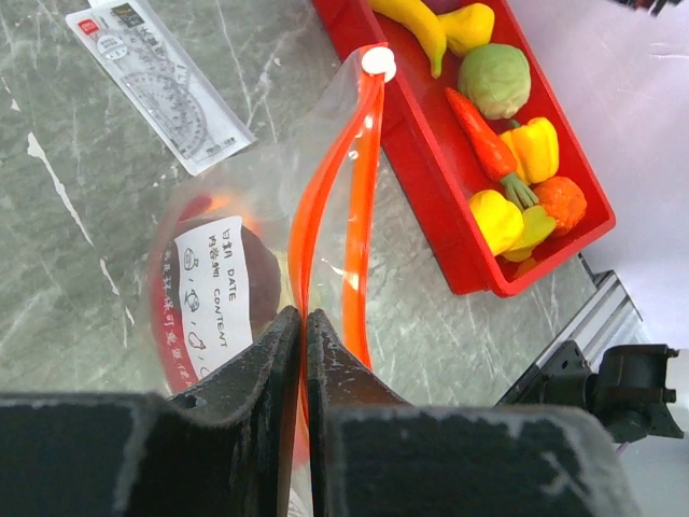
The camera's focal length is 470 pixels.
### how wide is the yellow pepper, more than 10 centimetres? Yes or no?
no

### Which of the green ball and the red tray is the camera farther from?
green ball

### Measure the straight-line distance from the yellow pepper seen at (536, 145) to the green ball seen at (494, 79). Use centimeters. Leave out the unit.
10.2

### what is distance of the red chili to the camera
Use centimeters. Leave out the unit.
60.3

